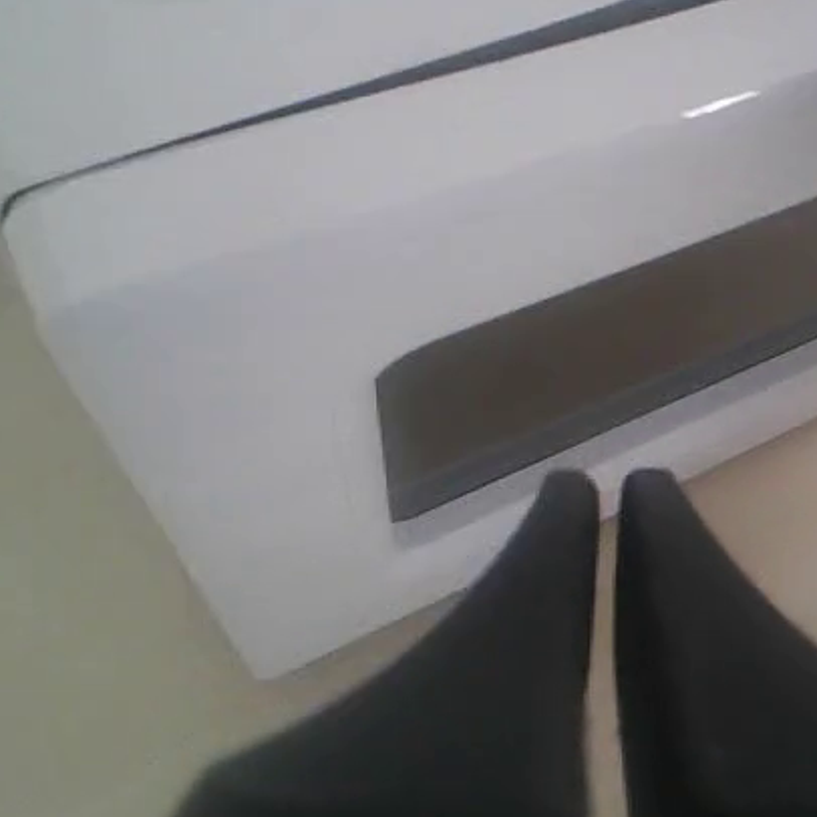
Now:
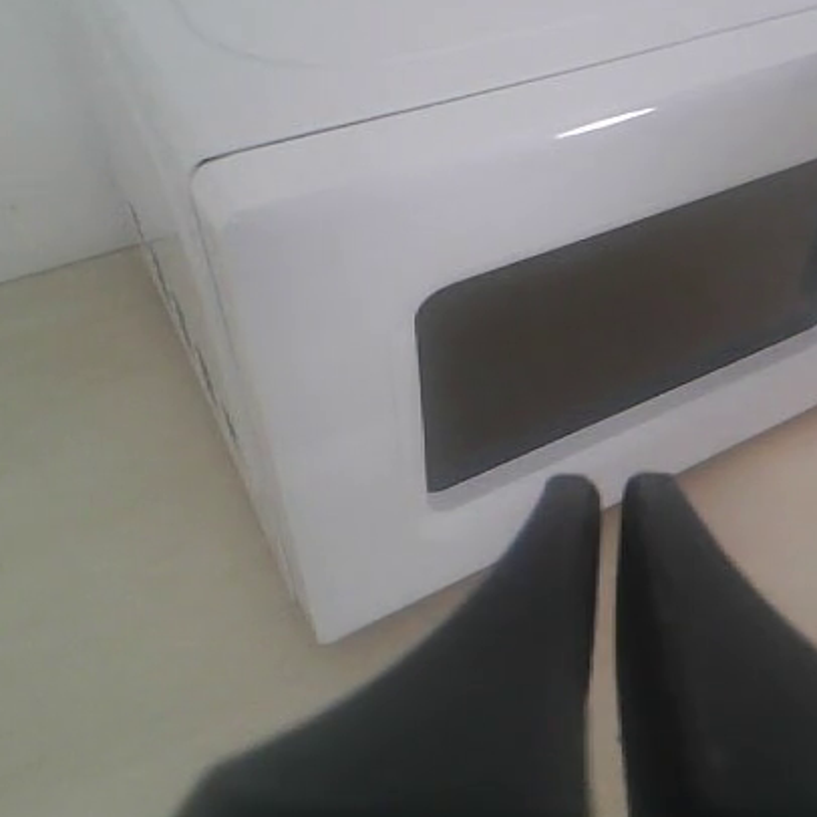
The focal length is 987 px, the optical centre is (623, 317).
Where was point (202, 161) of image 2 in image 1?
[15, 195]
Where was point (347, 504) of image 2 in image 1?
[287, 572]
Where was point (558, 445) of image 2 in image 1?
[556, 452]
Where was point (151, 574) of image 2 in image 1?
[51, 581]
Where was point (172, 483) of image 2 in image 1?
[70, 458]
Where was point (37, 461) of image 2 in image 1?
out of view
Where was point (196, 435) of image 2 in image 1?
hidden
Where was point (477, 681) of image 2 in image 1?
on the gripper
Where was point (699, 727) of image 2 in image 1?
on the gripper
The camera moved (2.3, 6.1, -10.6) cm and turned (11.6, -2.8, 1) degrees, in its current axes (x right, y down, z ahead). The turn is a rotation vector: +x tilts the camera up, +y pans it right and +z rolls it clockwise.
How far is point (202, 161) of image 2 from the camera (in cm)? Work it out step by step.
Match in image 1: (15, 195)
Lens distortion: small
Without the rotation = (15, 195) rotated by (-11.6, 2.8, -1) degrees = (81, 406)
Disparity in y = 406 − 161 = 245 px
Pixels from centre = 406 − 317 = 89 px
Depth = (focal length × move down − pixels from centre × move ahead) ÷ disparity = (987 × 6.1 − 89 × (-10.6)) ÷ 245 = (6020.7 − (-943.4)) ÷ 245 = 6964.1 ÷ 245 = 28.4 cm
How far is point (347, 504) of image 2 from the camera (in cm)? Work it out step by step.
Match in image 1: (287, 572)
Lens distortion: small
Without the rotation = (287, 572) rotated by (-11.6, 2.8, -1) degrees = (323, 800)
Disparity in y = 800 − 504 = 296 px
Pixels from centre = 800 − 317 = 483 px
Depth = (focal length × move down − pixels from centre × move ahead) ÷ disparity = (987 × 6.1 − 483 × (-10.6)) ÷ 296 = (6020.7 − (-5119.8)) ÷ 296 = 11140.5 ÷ 296 = 37.6 cm
